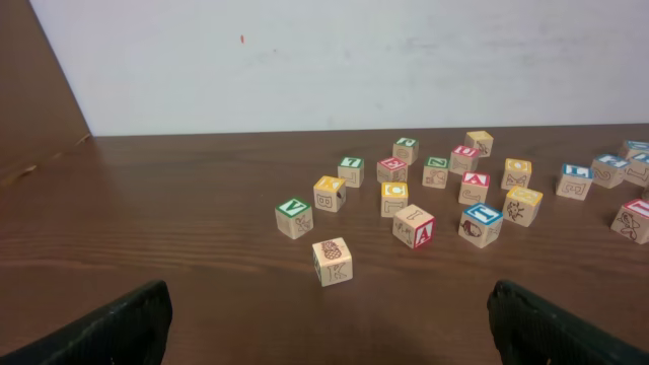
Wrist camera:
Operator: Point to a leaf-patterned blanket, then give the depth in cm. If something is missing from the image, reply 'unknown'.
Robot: unknown
Operator: Locate a pale block and estimate the distance from the camera (cm). If something is missing from the image, reply 'unknown'.
Robot: 332,261, 29.2 centimeters
